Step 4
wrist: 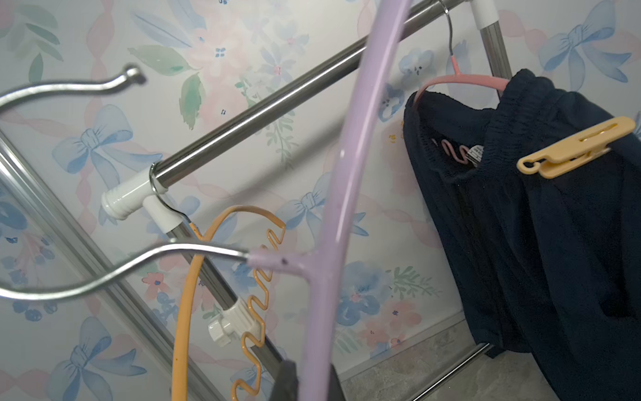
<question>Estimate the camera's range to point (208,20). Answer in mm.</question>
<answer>507</answer>
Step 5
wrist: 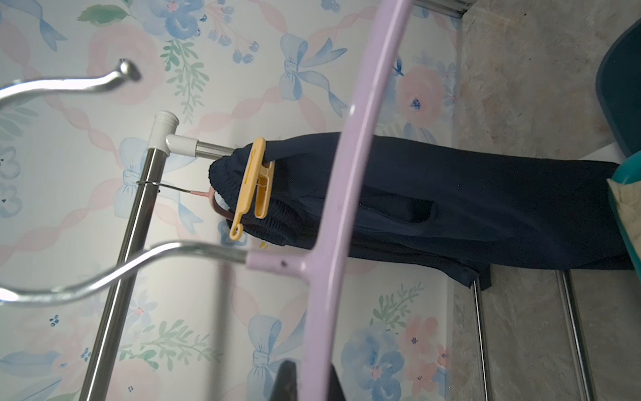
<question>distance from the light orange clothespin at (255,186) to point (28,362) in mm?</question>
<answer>551</answer>
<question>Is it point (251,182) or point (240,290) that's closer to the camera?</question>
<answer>point (251,182)</answer>
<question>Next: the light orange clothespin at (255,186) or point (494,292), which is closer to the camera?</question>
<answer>light orange clothespin at (255,186)</answer>
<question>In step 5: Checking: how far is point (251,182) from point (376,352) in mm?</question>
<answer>521</answer>
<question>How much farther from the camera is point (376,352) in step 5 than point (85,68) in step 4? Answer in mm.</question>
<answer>136</answer>
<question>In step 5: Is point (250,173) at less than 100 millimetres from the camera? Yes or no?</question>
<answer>no</answer>
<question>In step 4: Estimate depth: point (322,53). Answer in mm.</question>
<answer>540</answer>
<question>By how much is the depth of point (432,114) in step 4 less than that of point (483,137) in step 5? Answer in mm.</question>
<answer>169</answer>
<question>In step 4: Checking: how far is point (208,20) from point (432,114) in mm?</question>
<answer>381</answer>
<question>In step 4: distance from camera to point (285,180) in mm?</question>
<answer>598</answer>
